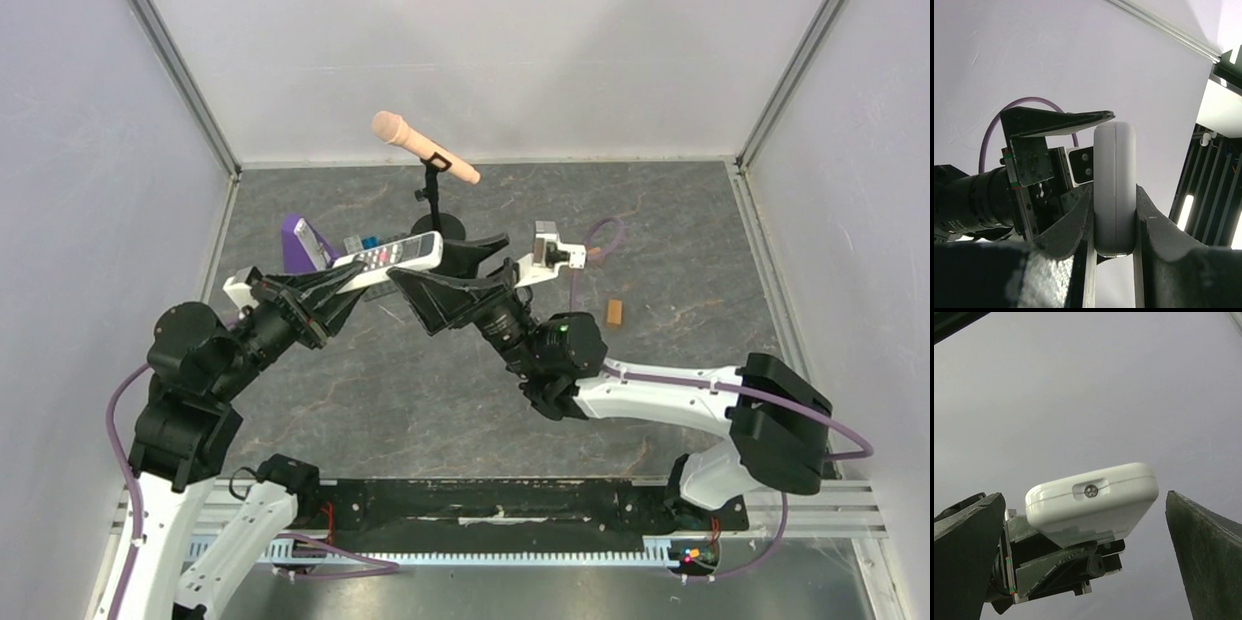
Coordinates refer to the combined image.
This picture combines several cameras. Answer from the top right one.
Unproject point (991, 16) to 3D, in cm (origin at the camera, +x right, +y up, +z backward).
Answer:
(-27.9, 40.3, -83.9)

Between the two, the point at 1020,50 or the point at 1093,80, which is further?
the point at 1093,80

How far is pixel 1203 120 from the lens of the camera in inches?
84.82

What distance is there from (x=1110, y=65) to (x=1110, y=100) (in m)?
0.119

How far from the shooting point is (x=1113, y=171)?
0.101 m

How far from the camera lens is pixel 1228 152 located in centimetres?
234.6

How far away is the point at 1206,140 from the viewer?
2511 mm

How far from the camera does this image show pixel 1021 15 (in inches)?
33.81

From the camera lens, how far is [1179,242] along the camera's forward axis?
78 millimetres

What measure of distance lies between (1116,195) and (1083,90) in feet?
2.753

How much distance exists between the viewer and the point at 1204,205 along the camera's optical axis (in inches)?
97.43

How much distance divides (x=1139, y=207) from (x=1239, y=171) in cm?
238.8

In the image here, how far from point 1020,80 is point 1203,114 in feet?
5.159

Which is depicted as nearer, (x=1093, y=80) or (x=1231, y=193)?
(x=1093, y=80)

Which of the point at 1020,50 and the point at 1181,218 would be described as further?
the point at 1181,218

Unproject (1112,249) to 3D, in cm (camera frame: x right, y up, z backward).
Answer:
(0.9, -3.4, -9.9)

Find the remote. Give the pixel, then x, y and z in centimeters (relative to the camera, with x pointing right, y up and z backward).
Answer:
(1113,185), at (1.0, -1.2, -10.0)

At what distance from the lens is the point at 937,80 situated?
80.8cm
